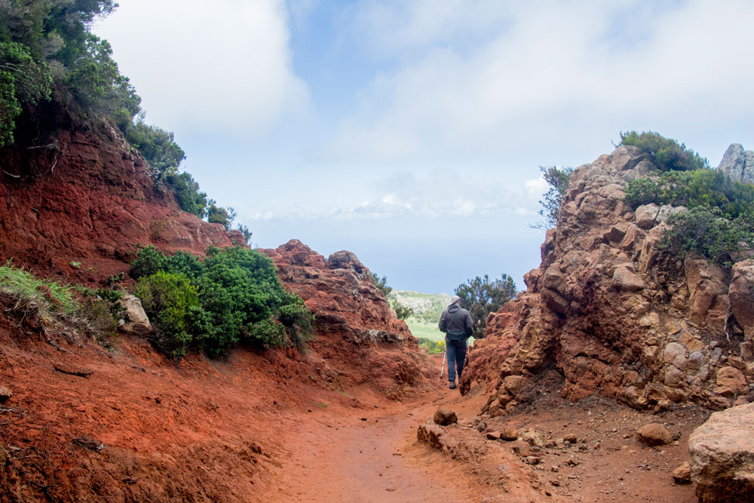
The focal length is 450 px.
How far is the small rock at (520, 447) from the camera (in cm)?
732.8
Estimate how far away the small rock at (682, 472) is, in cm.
528.5
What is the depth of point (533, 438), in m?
7.609
